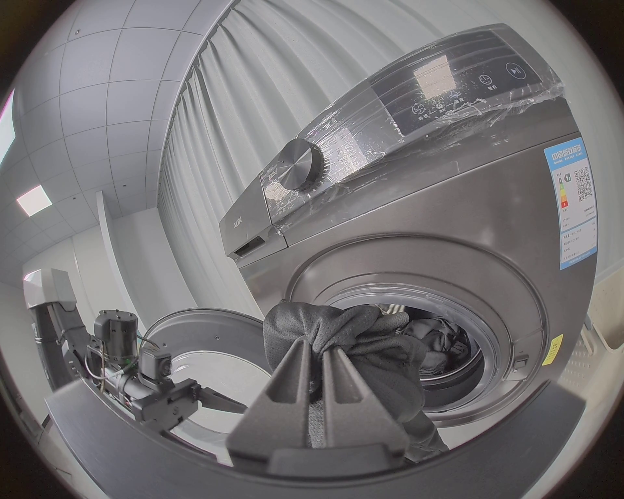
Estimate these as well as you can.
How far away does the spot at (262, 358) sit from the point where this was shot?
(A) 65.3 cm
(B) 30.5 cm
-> B
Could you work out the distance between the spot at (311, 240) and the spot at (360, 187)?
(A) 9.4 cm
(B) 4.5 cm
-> A
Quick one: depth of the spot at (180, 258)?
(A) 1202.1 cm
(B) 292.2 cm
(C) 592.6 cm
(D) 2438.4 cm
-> B
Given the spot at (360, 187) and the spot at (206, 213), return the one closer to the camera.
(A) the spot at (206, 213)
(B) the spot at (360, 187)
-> B
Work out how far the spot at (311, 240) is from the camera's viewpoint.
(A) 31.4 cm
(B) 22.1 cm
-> B
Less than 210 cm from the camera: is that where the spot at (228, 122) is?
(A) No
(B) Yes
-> B
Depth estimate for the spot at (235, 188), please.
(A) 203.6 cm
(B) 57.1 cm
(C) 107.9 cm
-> C
